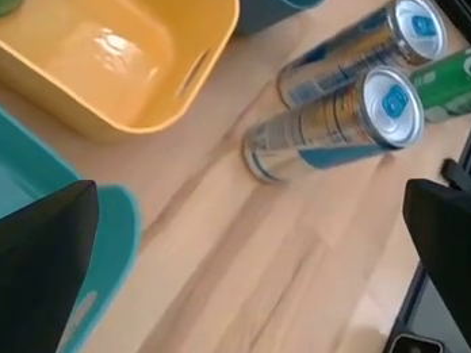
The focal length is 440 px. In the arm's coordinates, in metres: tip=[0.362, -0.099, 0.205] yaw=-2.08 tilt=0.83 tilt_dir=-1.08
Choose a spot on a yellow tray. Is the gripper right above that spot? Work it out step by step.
Yellow tray: at (111, 43)
Where the gripper would land: (59, 244)
Error right in the image ~ 0.023 m
Error up in the image ~ 0.151 m
Image right, in the arm's axes = (cos(yaw), sin(yaw)) = (cos(-2.08), sin(-2.08)) = (-0.487, -0.873)
Image up, in the arm's axes = (-sin(yaw), cos(yaw)) = (0.873, -0.487)
Move = error right * image right + error up * image up = 0.023 * (-0.487, -0.873) + 0.151 * (0.873, -0.487) = (0.121, -0.094) m
New position = tip + move = (0.362, -0.099) + (0.121, -0.094) = (0.483, -0.193) m
Length of the move = sqrt(0.121**2 + (-0.094)**2) = 0.153 m
Lined up (within 0.02 m)? 0.153 >= 0.02, so no
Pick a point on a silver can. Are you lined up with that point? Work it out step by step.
Silver can: at (397, 38)
Where the gripper would land: (59, 244)
Error right in the image ~ 0.182 m
Error up in the image ~ 0.135 m
Image right, in the arm's axes = (cos(yaw), sin(yaw)) = (cos(-2.08), sin(-2.08)) = (-0.487, -0.873)
Image up, in the arm's axes = (-sin(yaw), cos(yaw)) = (0.873, -0.487)
Move = error right * image right + error up * image up = 0.182 * (-0.487, -0.873) + 0.135 * (0.873, -0.487) = (0.029, -0.225) m
New position = tip + move = (0.362, -0.099) + (0.029, -0.225) = (0.391, -0.324) m
Length of the move = sqrt(0.029**2 + (-0.225)**2) = 0.227 m
Lined up (within 0.02 m)? 0.227 >= 0.02, so no
